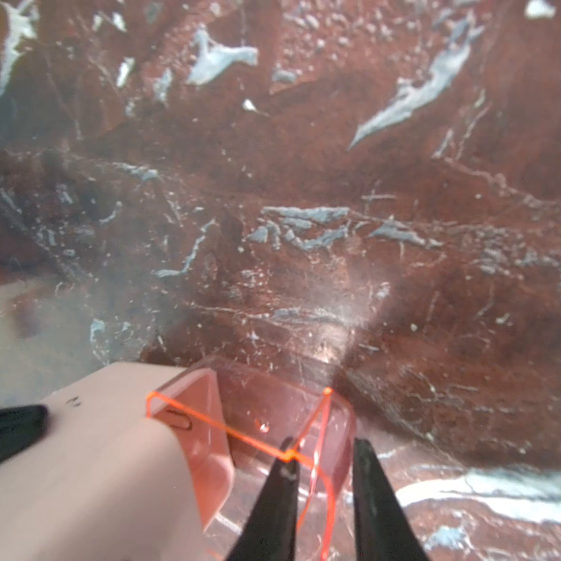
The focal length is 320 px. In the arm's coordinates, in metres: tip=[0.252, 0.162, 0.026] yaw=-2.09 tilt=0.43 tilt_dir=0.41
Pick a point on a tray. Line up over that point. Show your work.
Tray: pixel (271, 412)
Spot straight below the gripper: (339, 425)
Error right in the image ≈ -0.026 m
Error up in the image ≈ -0.001 m
Image right, in the arm's axes = (cos(yaw), sin(yaw)) = (cos(-2.09), sin(-2.09)) = (-0.496, -0.868)
Image up, in the arm's axes = (-sin(yaw), cos(yaw)) = (0.868, -0.496)
Move = error right * image right + error up * image up = -0.026 * (-0.496, -0.868) + (-0.001) * (0.868, -0.496) = (0.012, 0.023) m
Goal = tip + move = (0.252, 0.162) + (0.012, 0.023) = (0.264, 0.185) m
Distance to move = sqrt(0.012^2 + 0.023^2) = 0.026 m
Already lined up (within 0.02 m)? 0.026 >= 0.02, so no
